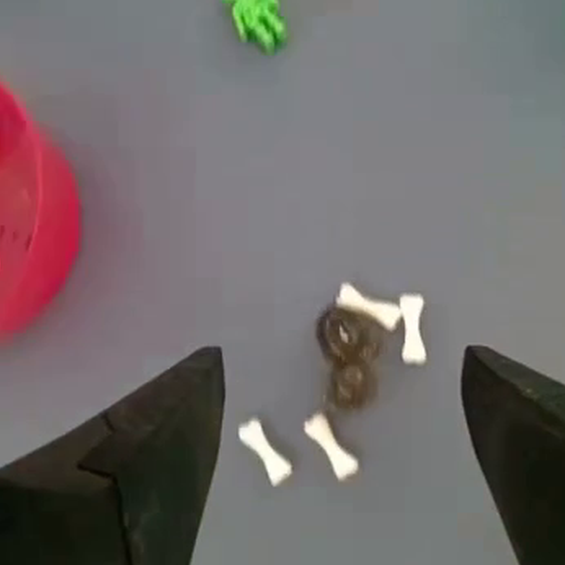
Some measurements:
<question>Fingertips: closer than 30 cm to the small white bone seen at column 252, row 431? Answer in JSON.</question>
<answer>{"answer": true}</answer>
